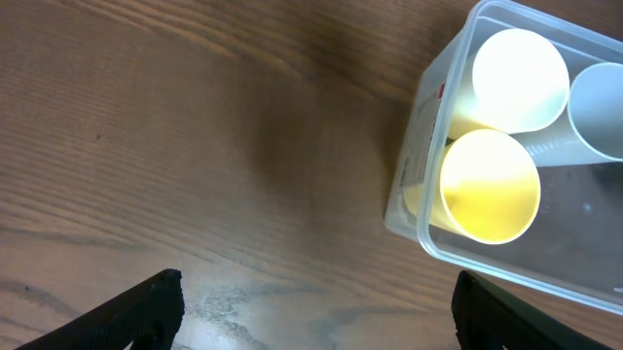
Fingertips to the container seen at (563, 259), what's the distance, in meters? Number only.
0.333
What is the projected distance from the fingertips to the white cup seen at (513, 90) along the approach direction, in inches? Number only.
6.2
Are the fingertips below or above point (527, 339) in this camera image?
above
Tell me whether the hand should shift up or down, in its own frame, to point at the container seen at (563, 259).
down
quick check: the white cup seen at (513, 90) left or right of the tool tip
right
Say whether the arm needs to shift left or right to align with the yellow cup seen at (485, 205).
right
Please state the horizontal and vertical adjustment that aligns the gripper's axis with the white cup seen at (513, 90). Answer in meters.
0.143 to the right, 0.028 up
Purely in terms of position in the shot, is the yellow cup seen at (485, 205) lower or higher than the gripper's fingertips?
higher
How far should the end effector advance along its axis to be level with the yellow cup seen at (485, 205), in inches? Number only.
5.9
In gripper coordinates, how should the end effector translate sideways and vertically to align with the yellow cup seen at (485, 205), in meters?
0.141 to the right, 0.064 down
